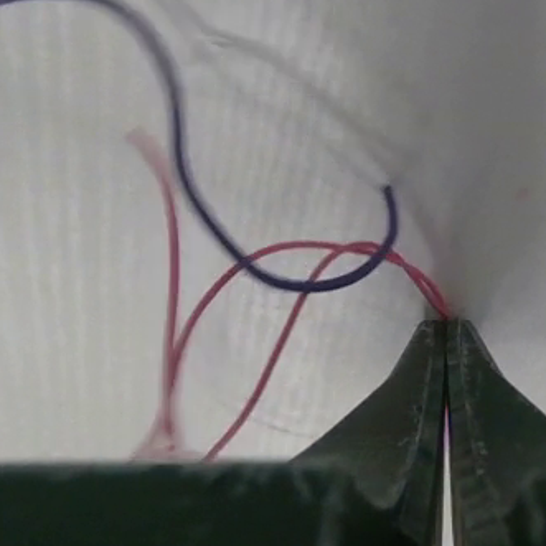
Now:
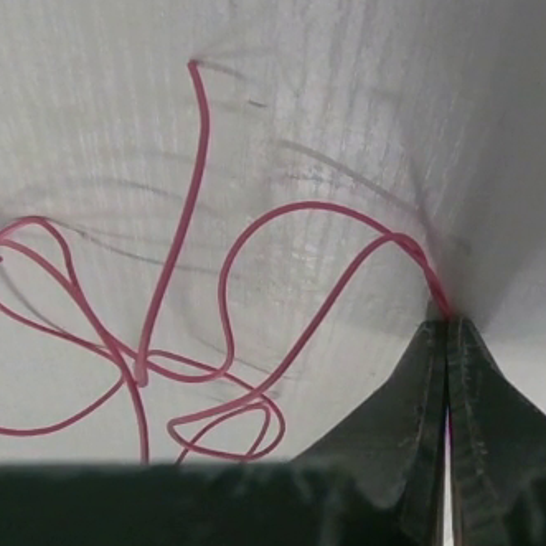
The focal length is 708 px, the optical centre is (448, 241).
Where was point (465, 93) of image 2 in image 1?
out of view
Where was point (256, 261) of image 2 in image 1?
hidden
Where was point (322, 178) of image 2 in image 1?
hidden
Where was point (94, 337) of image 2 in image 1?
hidden
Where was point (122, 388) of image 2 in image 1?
hidden
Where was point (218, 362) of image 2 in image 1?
hidden
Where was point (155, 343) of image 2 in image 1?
hidden
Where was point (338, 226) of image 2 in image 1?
hidden
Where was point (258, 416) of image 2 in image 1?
out of view
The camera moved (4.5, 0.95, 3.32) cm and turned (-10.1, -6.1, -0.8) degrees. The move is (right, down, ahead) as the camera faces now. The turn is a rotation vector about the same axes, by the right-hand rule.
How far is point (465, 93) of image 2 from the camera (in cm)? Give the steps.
In image 1: out of view, so can't triangulate
Depth by eye ≈ 10.4 cm
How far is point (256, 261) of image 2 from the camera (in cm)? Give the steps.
In image 1: hidden, so can't triangulate
Depth by eye ≈ 14.0 cm
